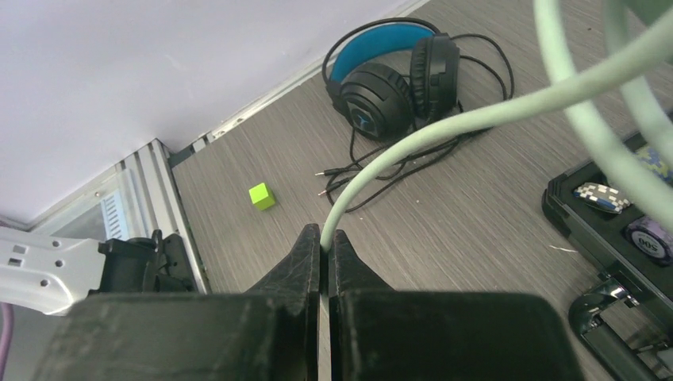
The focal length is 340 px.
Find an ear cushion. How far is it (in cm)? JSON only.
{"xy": [419, 53], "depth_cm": 40.3}
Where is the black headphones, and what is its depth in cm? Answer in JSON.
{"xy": [374, 99], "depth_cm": 40.1}
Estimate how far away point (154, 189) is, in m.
0.567
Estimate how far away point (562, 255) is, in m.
0.354
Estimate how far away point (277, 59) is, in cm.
62.0
